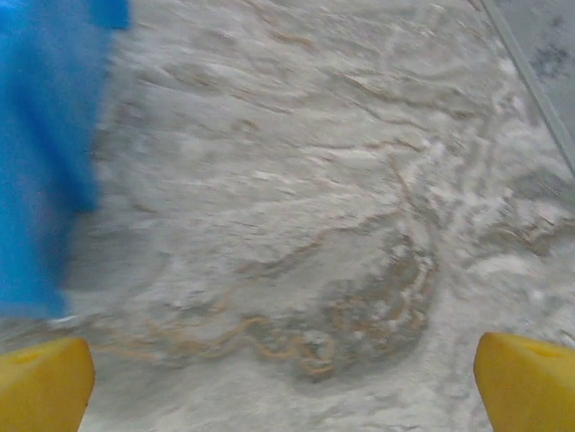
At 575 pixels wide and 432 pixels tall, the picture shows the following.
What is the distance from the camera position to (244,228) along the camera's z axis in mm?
214

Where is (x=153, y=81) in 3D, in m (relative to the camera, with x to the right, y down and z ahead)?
(-0.086, -0.087, 0.245)

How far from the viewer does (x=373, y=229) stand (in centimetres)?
22.9

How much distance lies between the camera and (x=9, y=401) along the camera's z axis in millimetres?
67

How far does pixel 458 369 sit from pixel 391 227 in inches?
3.26

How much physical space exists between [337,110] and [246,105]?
6.2 centimetres

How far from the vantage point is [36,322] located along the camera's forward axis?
0.175 metres

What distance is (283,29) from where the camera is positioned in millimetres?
289

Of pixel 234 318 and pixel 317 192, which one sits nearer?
pixel 234 318

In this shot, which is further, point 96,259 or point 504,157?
point 504,157

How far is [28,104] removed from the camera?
119 millimetres

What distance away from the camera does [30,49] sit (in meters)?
0.116

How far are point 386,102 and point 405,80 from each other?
3.0 cm

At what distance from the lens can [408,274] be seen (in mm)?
221

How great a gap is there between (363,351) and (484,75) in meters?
0.244

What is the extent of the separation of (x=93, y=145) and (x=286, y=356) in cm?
15.7

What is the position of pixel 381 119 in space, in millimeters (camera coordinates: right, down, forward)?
(65, -66, 267)

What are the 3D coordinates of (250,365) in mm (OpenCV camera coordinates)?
(-18, 71, 185)

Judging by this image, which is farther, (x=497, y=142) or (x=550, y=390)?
(x=497, y=142)

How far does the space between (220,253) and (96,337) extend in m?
0.070

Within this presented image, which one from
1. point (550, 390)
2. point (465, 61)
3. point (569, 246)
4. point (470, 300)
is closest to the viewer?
point (550, 390)

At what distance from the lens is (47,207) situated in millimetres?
157

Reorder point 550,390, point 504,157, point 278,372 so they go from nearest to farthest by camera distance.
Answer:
point 550,390
point 278,372
point 504,157
